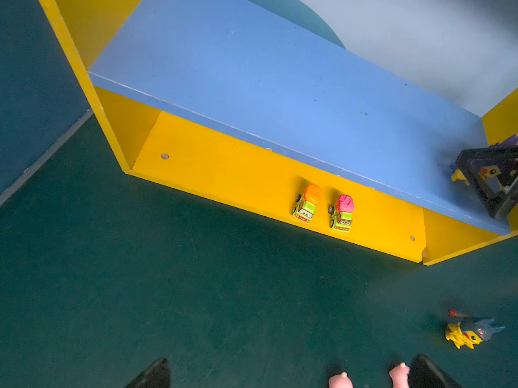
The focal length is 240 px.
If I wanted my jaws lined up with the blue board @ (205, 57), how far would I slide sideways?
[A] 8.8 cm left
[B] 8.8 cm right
A
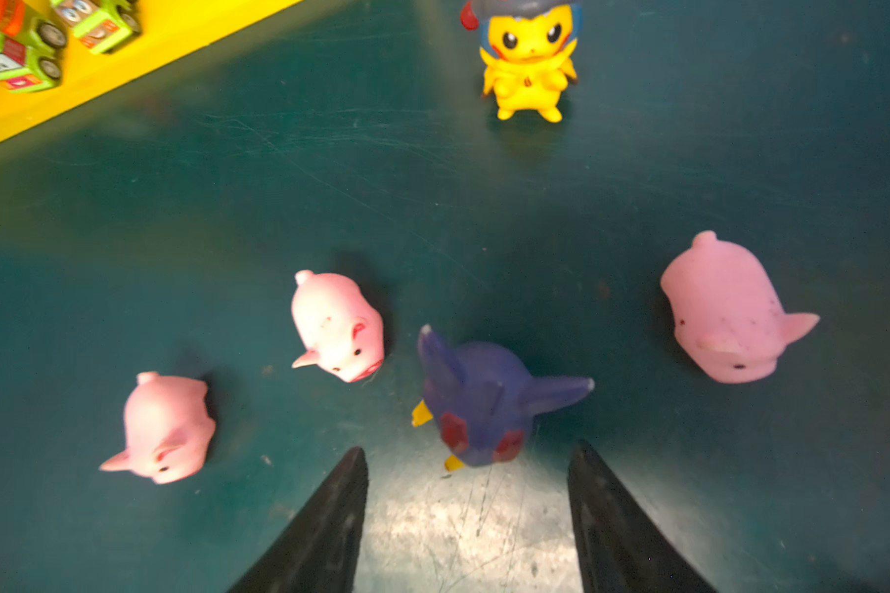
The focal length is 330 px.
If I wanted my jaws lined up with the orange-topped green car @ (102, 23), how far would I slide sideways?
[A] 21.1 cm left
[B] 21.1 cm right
A
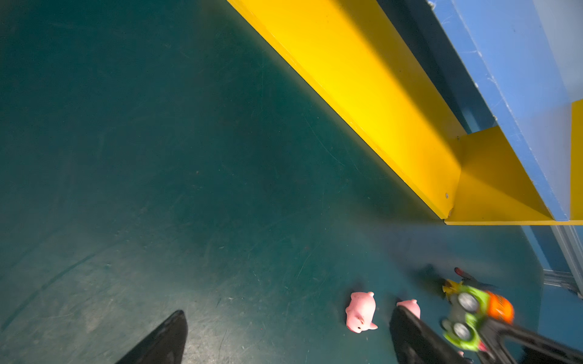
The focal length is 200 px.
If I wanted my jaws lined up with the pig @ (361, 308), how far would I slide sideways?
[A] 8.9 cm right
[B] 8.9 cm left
A
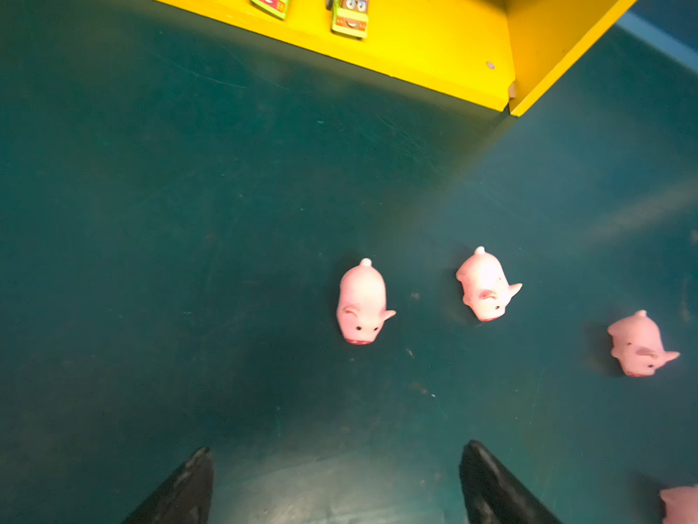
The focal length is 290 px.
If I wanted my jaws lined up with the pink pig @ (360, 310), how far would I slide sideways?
1.5 cm right.
